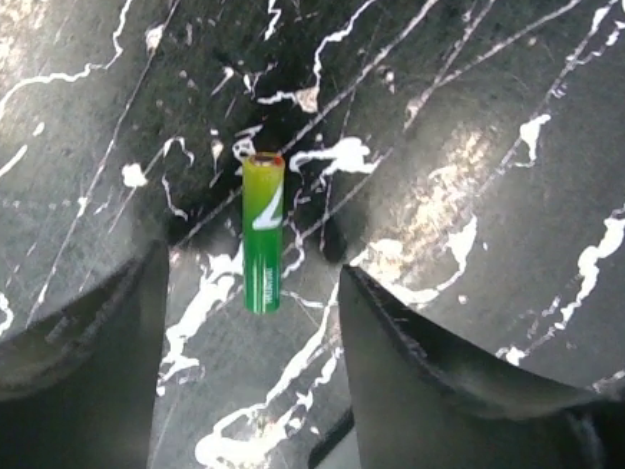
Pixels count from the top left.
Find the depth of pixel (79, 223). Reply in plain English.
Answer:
14.8 centimetres, roughly.
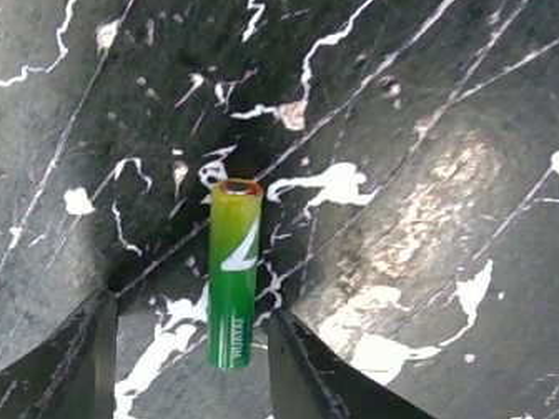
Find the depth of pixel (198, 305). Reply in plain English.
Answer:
15.0 centimetres, roughly.
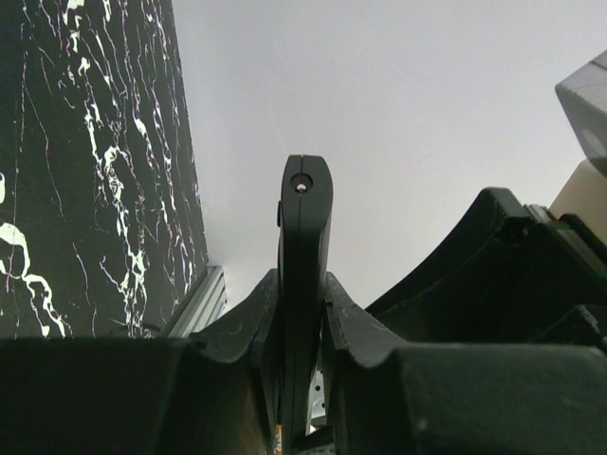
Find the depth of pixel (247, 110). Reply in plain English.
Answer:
64.3 centimetres, roughly.
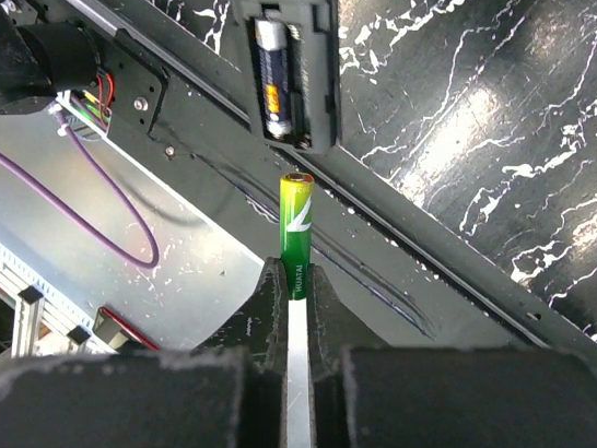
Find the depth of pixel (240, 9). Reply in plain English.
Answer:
13.6 centimetres, roughly.
